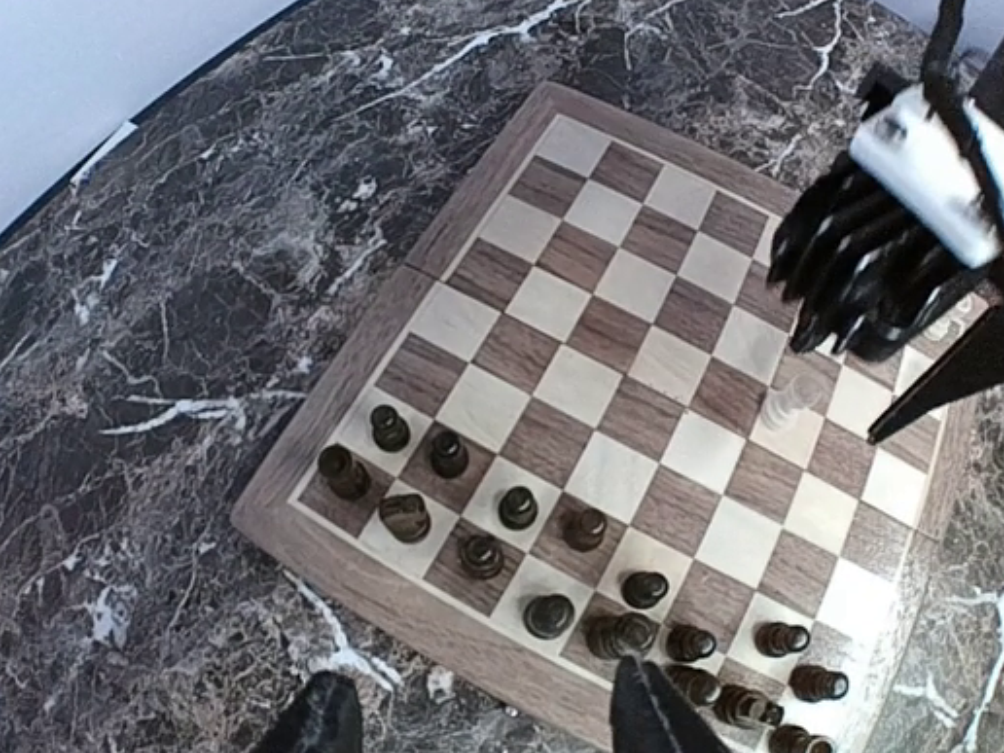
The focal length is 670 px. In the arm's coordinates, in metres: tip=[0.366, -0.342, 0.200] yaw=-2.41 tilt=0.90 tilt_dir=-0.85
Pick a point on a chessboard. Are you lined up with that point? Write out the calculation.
Chessboard: pixel (580, 320)
Spot straight below the gripper: (480, 679)
Offset right in the picture ~ 0.046 m
Offset up in the picture ~ 0.152 m
Picture right, in the arm's axes = (cos(yaw), sin(yaw)) = (cos(-2.41), sin(-2.41)) = (-0.744, -0.668)
Picture up, in the arm's axes = (-sin(yaw), cos(yaw)) = (0.668, -0.744)
Move = offset right * picture right + offset up * picture up = 0.046 * (-0.744, -0.668) + 0.152 * (0.668, -0.744) = (0.067, -0.144) m
Target = tip + move = (0.366, -0.342) + (0.067, -0.144) = (0.433, -0.486) m
Length of the move = sqrt(0.067**2 + (-0.144)**2) = 0.159 m
Lined up (within 0.02 m)? 0.159 >= 0.02, so no
